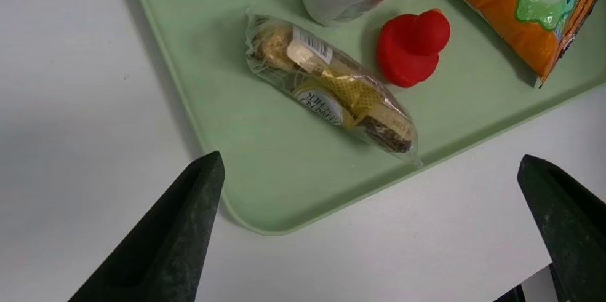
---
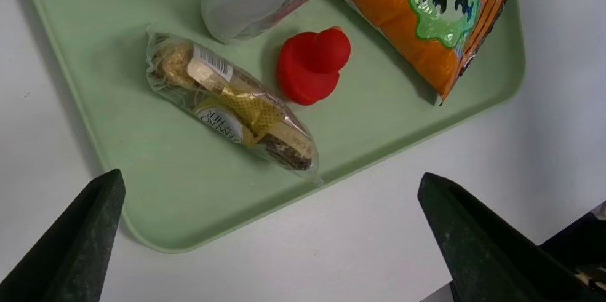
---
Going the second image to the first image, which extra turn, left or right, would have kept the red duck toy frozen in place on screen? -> Right.
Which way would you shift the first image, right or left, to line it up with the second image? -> Left.
